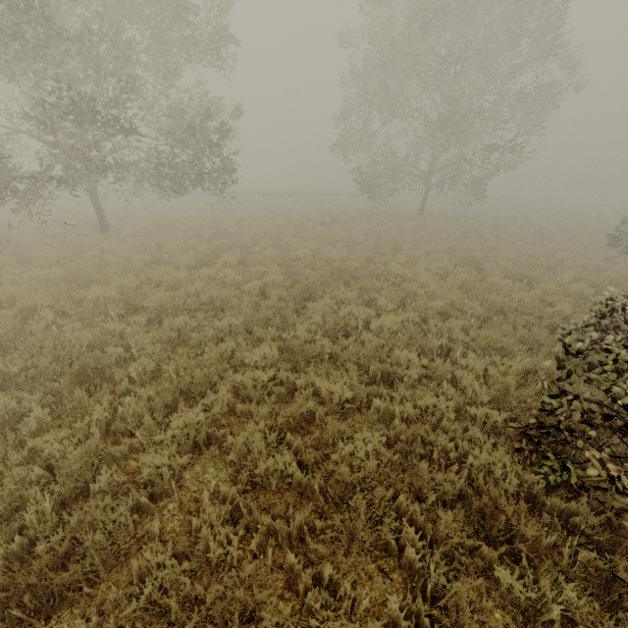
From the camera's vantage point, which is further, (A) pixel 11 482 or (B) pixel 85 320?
(B) pixel 85 320

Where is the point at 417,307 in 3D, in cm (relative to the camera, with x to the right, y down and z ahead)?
(269, -17, 817)

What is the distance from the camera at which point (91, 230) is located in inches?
553

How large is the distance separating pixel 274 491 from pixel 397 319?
4625 mm

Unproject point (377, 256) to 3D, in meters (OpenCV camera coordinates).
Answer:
(2.72, -2.47, 13.51)

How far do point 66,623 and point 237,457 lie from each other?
1912 mm

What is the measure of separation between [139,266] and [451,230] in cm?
1685

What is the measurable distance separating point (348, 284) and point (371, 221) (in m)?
12.1

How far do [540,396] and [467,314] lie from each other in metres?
3.13

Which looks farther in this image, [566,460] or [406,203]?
[406,203]

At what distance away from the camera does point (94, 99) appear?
9375mm

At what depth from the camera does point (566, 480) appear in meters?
3.99

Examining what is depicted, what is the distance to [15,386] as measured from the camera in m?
5.13

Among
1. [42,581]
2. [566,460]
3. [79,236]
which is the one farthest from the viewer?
[79,236]

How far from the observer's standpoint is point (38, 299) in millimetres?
7133

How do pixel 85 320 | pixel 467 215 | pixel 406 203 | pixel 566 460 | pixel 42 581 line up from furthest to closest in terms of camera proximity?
pixel 406 203 > pixel 467 215 > pixel 85 320 > pixel 566 460 > pixel 42 581

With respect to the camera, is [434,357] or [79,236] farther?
[79,236]

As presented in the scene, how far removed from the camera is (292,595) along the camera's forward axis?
2930 millimetres

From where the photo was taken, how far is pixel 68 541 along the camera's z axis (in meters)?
2.85

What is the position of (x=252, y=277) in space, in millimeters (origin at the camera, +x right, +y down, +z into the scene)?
(-1979, -1187, 10133)

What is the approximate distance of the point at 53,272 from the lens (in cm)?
1016

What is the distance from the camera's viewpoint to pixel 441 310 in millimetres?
8609

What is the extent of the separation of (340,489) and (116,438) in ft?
10.7
